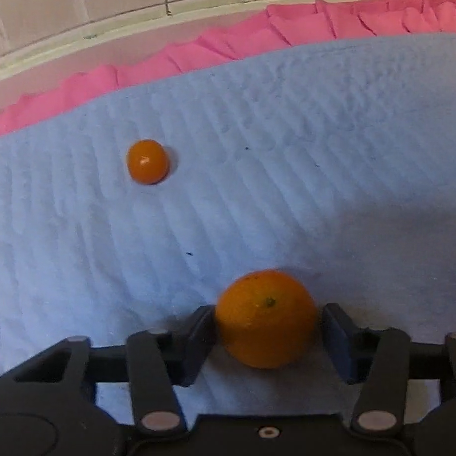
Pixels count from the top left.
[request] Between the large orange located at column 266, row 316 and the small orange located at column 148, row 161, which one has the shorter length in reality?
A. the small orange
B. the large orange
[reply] A
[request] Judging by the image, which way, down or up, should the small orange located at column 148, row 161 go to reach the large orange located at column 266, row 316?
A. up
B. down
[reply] B
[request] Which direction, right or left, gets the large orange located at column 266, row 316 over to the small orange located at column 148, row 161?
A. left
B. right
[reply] A
